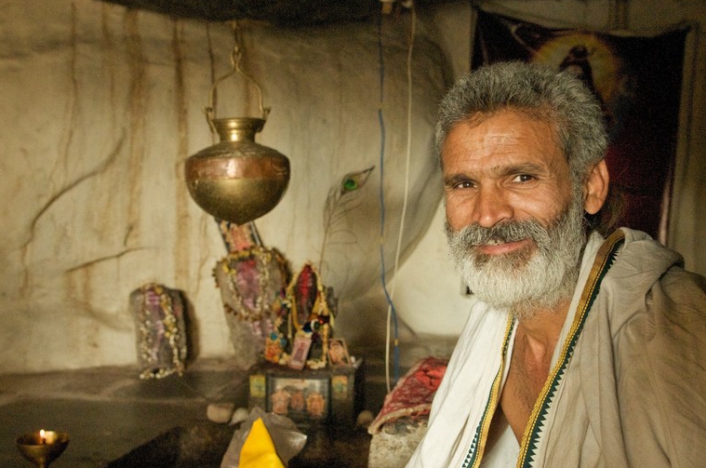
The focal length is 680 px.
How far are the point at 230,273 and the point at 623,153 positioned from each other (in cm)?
294

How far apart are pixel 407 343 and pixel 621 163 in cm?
211

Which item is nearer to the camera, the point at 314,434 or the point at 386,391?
the point at 314,434

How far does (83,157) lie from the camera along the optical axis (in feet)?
14.9

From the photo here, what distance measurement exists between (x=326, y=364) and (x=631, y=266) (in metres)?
2.26

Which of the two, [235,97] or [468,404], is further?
[235,97]

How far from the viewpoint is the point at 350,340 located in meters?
5.14

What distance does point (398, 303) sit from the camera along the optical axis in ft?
18.3

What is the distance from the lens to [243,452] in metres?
2.19

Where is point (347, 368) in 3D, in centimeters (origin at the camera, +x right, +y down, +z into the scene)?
(-3, 69, 345)

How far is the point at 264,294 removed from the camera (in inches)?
180

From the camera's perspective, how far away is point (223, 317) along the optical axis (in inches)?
190

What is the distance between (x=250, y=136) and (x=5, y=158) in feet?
7.10

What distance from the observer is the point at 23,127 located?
14.4ft

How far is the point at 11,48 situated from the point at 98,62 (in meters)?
0.51

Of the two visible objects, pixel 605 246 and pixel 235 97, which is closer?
pixel 605 246

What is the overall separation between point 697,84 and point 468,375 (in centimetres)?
400

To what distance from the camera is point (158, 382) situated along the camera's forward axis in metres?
4.38

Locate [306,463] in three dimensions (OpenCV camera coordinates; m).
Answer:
(-0.22, 1.09, 3.24)

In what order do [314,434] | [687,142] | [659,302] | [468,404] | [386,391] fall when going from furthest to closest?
[687,142]
[386,391]
[314,434]
[468,404]
[659,302]

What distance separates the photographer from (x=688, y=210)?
4946 mm

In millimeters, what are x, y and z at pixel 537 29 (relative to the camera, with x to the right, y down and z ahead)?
(1379, -1532, 5005)

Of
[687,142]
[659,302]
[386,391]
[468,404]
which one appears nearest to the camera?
[659,302]
